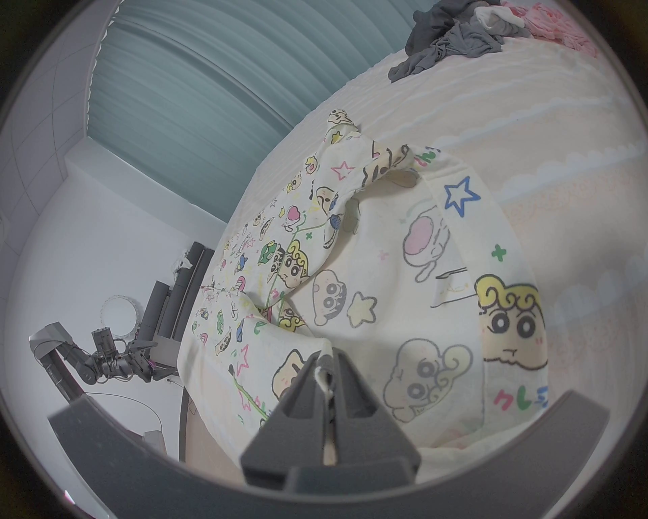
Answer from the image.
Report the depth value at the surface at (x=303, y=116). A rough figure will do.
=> 115 centimetres
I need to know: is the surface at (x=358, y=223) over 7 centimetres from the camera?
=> yes
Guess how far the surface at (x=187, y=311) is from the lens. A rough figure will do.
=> 159 centimetres
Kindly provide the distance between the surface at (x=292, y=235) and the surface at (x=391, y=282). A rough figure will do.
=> 16 centimetres
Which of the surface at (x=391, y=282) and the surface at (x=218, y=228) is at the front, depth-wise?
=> the surface at (x=391, y=282)
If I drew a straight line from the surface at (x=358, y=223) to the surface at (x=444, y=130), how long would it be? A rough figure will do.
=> 14 centimetres
